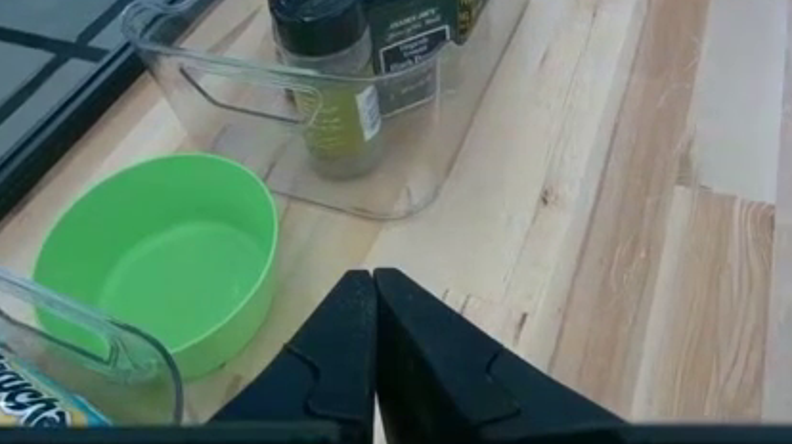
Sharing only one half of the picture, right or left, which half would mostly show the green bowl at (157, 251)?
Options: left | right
left
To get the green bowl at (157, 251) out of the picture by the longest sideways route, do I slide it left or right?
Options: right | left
right
